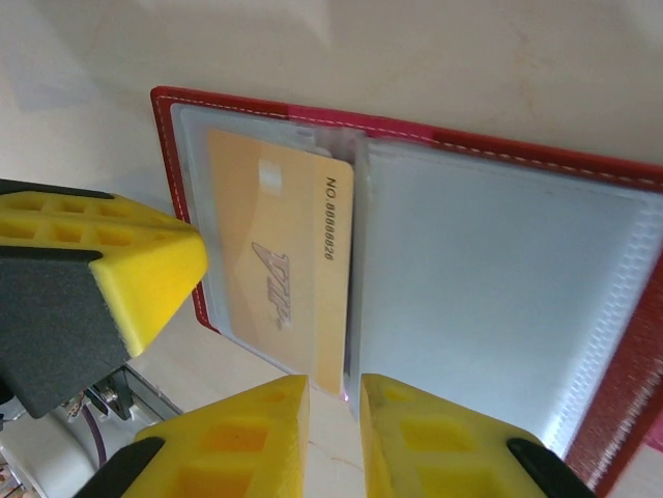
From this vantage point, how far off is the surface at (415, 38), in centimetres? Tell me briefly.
From the viewpoint of this photo, the surface at (415, 38) is 8.6 cm away.
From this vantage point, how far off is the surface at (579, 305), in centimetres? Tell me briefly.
From the viewpoint of this photo, the surface at (579, 305) is 7.9 cm away.
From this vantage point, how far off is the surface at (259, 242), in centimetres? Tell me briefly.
From the viewpoint of this photo, the surface at (259, 242) is 13.3 cm away.
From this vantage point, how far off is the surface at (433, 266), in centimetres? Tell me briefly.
From the viewpoint of this photo, the surface at (433, 266) is 9.4 cm away.
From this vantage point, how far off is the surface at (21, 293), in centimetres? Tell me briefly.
From the viewpoint of this photo, the surface at (21, 293) is 10.1 cm away.
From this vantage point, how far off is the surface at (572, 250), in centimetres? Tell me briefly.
From the viewpoint of this photo, the surface at (572, 250) is 7.5 cm away.
